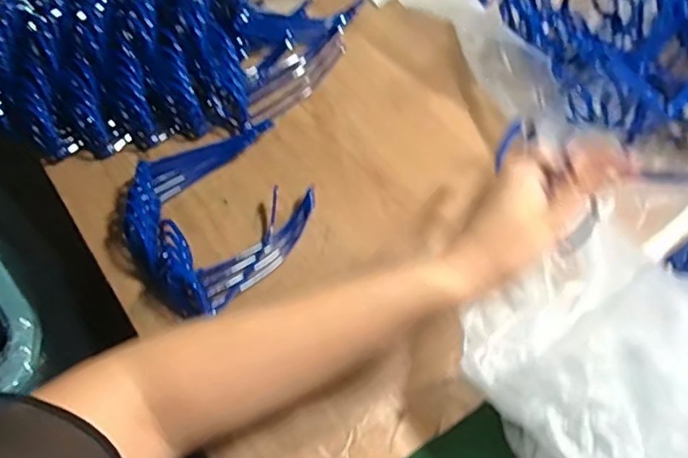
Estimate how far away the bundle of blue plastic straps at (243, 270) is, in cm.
48.7
